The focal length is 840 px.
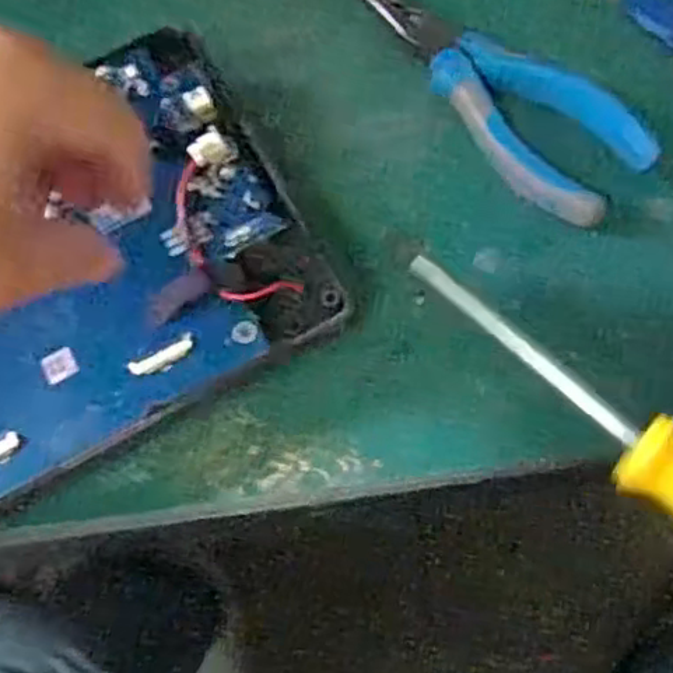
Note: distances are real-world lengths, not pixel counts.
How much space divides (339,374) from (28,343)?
4.11 inches

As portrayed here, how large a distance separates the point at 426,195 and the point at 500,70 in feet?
0.190

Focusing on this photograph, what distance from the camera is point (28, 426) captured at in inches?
11.42

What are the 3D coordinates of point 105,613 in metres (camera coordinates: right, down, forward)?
(-0.148, 0.182, 0.572)

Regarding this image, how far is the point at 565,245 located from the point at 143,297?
0.155 metres

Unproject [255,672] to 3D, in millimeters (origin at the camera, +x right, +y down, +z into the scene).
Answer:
(-50, 216, 545)

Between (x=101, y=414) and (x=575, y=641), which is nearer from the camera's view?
(x=101, y=414)

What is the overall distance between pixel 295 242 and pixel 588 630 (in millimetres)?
344

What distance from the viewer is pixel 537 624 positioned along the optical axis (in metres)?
0.519

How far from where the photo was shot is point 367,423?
11.79 inches

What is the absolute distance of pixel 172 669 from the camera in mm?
554

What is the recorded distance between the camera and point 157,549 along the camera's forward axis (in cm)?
58.1

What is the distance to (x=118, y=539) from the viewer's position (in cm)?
58.8

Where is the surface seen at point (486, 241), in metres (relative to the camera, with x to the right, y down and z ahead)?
(0.059, -0.037, 0.319)

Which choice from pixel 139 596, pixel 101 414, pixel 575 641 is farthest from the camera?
pixel 139 596

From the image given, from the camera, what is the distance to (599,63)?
34.7 centimetres

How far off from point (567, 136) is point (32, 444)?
0.729ft

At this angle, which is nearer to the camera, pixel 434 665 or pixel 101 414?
pixel 101 414

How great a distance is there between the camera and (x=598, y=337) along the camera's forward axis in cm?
29.8

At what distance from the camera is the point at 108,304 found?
0.984 feet

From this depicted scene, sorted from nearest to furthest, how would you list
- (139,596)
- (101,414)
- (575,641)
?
(101,414) < (575,641) < (139,596)

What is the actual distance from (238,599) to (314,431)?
30.1 cm

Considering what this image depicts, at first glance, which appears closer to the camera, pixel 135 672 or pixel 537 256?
pixel 537 256
